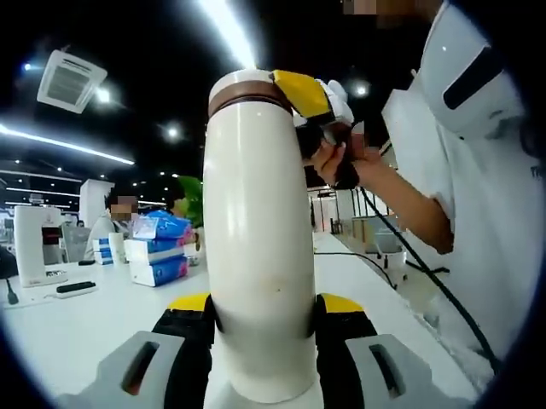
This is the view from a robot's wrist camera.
deeper object, the spot at (270, 78) vs the spot at (374, 172) - the spot at (374, 172)
the spot at (377, 177) camera depth - 0.23 m
depth at the spot at (401, 185) - 0.24 m
Euclidean the spot at (374, 172)–the spot at (377, 177) - 0.01 m
estimated 3D distance, the spot at (270, 78) to the spot at (401, 185) - 0.26 m
